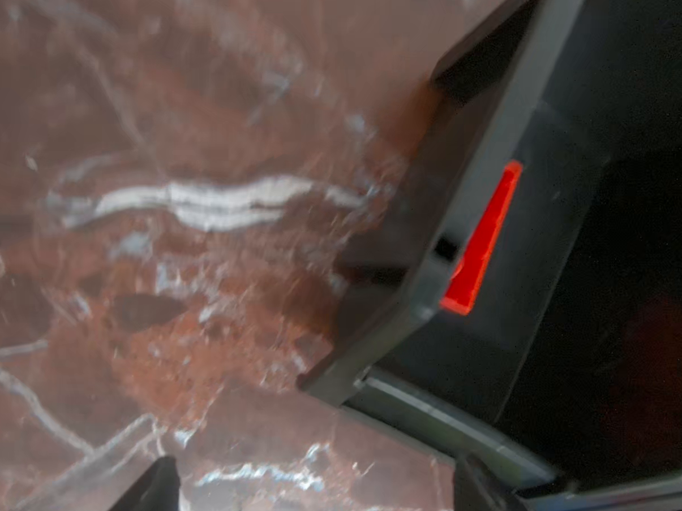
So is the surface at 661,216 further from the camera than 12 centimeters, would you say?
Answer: yep
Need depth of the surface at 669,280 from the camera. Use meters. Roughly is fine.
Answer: About 0.16 meters.
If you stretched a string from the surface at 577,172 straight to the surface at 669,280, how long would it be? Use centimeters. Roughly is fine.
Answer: Close to 7 centimeters.
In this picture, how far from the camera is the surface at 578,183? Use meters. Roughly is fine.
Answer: 0.21 meters, roughly.
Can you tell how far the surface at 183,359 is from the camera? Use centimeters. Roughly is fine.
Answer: The depth is 15 centimeters.
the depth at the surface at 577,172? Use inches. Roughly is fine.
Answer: Roughly 8 inches from the viewpoint.
